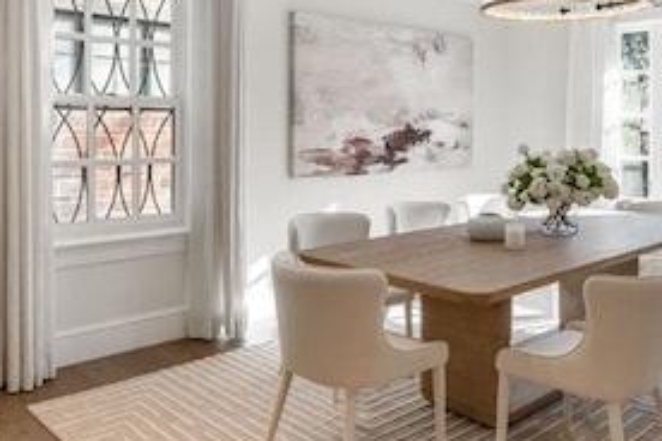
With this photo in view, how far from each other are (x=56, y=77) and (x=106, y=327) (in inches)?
59.7

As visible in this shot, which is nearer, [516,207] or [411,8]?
[516,207]

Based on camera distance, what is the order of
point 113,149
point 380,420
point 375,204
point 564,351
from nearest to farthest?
point 564,351
point 380,420
point 113,149
point 375,204

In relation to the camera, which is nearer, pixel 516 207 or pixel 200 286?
pixel 516 207

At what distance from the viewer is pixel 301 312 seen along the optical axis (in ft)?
8.79

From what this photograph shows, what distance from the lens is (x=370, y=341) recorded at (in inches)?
104

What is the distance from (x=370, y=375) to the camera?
2.67 meters

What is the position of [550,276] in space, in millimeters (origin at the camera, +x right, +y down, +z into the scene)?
(910, 221, 2864)

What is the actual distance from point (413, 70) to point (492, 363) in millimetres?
3176

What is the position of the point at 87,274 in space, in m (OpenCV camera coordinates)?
(-1.42, 0.29, 4.36)

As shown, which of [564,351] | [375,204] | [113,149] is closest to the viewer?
[564,351]

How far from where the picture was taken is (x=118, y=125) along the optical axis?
14.6ft

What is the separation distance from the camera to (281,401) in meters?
2.94

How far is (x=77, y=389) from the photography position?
13.0 feet

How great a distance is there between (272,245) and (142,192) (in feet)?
3.35

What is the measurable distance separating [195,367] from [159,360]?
287 mm

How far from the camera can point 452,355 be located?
11.3ft

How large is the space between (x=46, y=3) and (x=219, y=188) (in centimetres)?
149

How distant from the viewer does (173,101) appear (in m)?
4.62

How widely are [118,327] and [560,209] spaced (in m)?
2.73

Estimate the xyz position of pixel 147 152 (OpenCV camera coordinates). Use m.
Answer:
(-1.16, -0.46, 4.58)

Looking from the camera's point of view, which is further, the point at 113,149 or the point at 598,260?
the point at 113,149

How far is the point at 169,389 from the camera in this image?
12.7 ft
